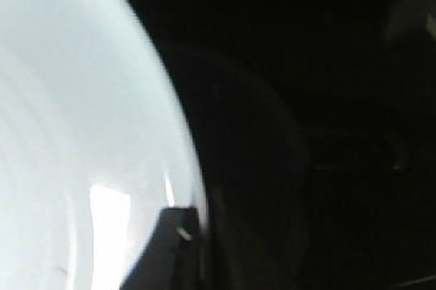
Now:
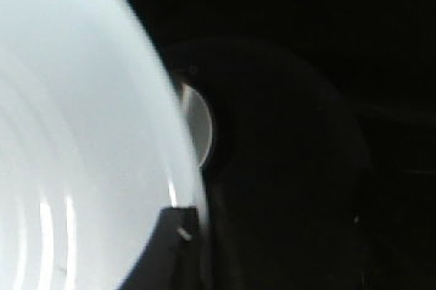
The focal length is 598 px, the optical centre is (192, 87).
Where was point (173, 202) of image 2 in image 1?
moved
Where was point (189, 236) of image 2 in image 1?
on the gripper
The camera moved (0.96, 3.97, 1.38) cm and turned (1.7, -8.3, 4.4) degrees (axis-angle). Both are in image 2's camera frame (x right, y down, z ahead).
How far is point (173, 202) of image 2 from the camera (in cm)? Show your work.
In image 1: it moved, so can't triangulate
Estimated depth ≈ 12.1 cm
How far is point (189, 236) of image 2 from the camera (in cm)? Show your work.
In image 1: it moves with the camera, so can't triangulate
Estimated depth ≈ 9.8 cm
